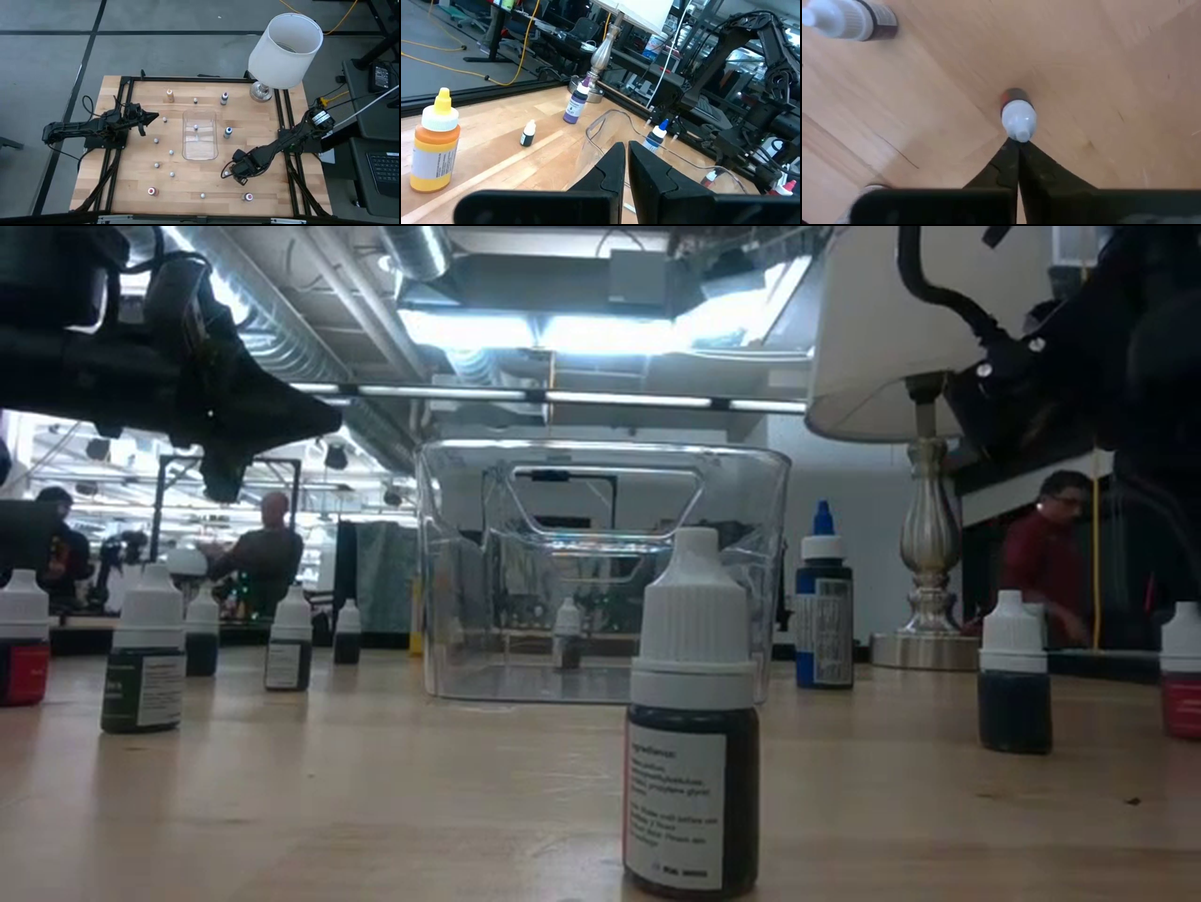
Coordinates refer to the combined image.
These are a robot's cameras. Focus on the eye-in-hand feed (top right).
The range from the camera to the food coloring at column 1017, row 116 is 4 inches.
